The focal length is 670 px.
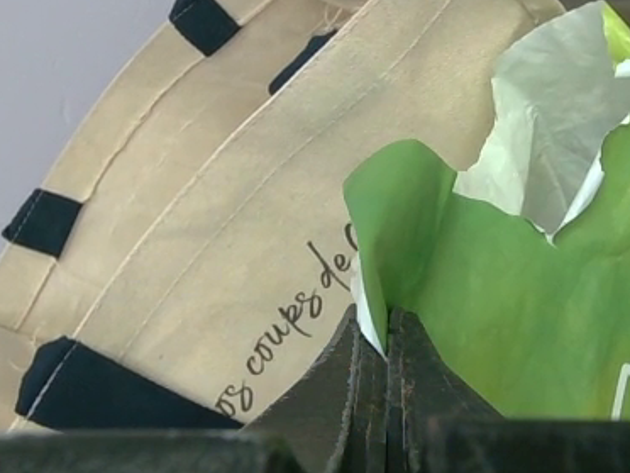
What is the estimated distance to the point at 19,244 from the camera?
405mm

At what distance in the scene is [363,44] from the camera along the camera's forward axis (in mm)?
240

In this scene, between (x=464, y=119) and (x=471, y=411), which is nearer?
(x=471, y=411)

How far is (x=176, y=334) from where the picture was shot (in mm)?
309

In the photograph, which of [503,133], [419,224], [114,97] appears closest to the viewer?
[419,224]

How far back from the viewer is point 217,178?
0.923 ft

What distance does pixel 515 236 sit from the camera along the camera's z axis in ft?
0.574

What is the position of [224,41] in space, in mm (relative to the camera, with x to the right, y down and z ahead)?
(-48, -105, 368)

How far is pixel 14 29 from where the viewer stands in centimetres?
47.2

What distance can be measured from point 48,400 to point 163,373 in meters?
0.047

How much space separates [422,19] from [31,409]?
22.3 centimetres

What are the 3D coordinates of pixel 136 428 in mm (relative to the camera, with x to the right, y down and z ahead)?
(-79, 85, 307)

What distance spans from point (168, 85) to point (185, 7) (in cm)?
6.6

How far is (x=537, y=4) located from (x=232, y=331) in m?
0.193

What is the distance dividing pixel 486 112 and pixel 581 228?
9.6 centimetres

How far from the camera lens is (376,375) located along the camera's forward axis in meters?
0.101

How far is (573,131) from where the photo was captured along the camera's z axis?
0.207 meters

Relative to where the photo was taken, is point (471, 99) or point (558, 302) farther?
point (471, 99)

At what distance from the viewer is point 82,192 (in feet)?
1.413

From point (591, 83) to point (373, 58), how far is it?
0.079 meters

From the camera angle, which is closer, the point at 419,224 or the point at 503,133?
the point at 419,224

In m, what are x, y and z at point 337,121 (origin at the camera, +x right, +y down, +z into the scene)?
(0.010, -0.045, 0.261)

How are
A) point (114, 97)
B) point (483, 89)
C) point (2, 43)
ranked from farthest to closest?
point (2, 43) > point (114, 97) > point (483, 89)
